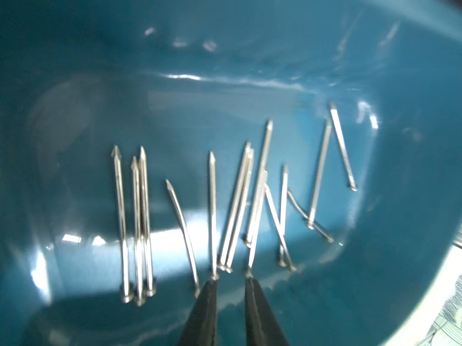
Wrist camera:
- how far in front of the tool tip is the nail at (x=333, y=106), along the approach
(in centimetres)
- 7.5 cm
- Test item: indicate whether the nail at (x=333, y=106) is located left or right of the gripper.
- right
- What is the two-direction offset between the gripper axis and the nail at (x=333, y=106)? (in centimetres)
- right 6.6 cm, up 6.6 cm
